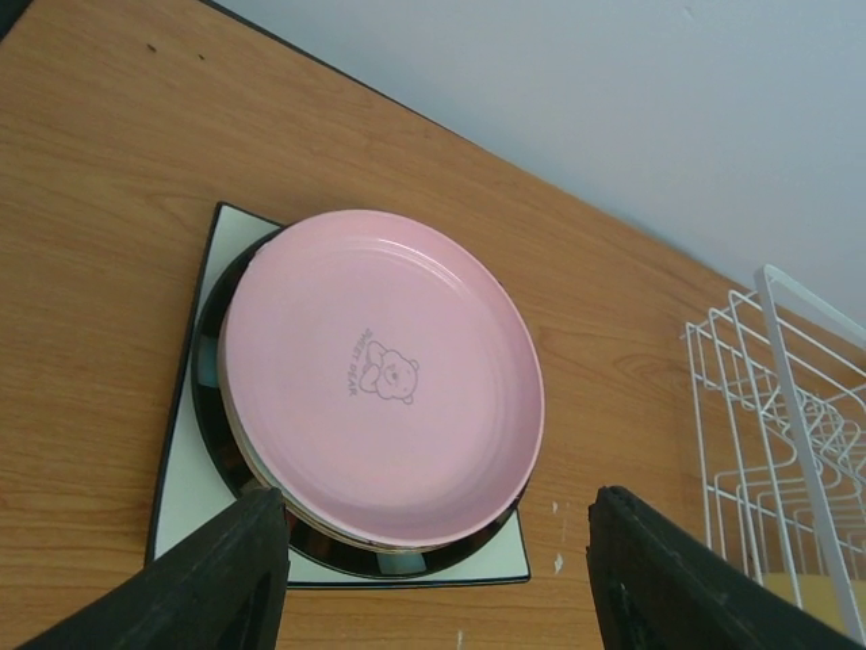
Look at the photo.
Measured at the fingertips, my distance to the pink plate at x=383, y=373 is 22.4 cm.
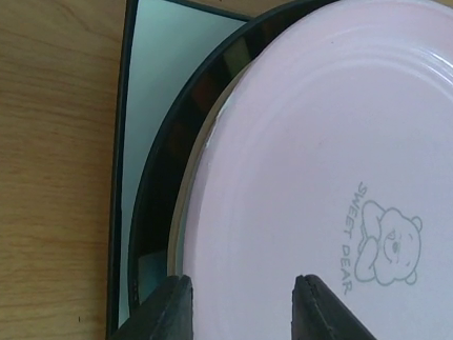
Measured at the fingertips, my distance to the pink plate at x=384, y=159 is 10.9 cm.
